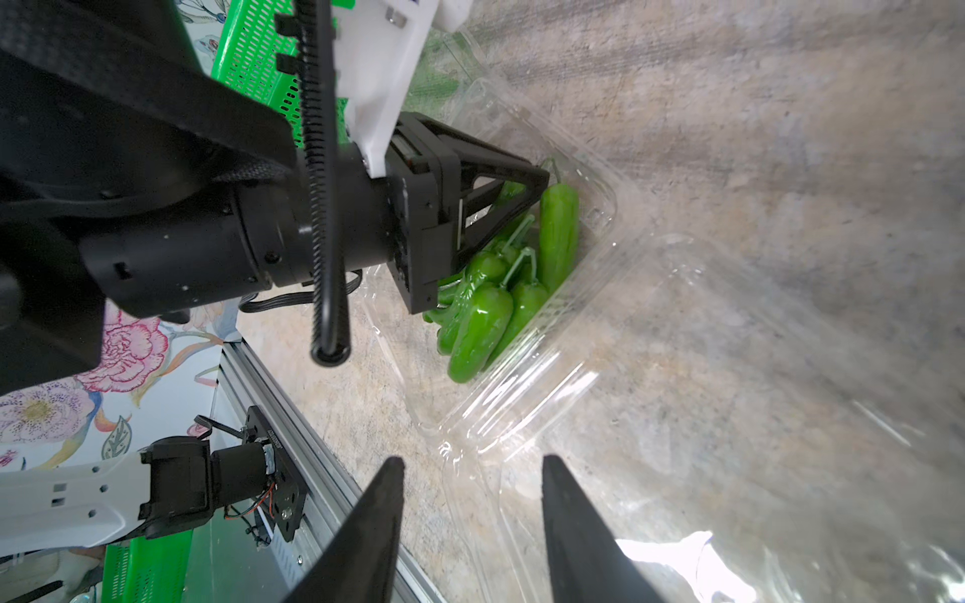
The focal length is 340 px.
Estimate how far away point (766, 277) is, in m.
0.149
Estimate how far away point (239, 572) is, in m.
0.506
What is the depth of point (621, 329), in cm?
18.6
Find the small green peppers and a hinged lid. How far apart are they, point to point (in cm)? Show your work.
Small green peppers: at (479, 322), depth ~ 18.4 cm
Hinged lid: at (679, 365), depth ~ 16.7 cm
Gap in the image plane ~ 10.0 cm
Depth gap = 18.4 - 16.7 = 1.7 cm
Straight-line distance = sqrt(gap in the image plane**2 + depth gap**2) = sqrt(10.0**2 + 1.7**2) = 10.1 cm
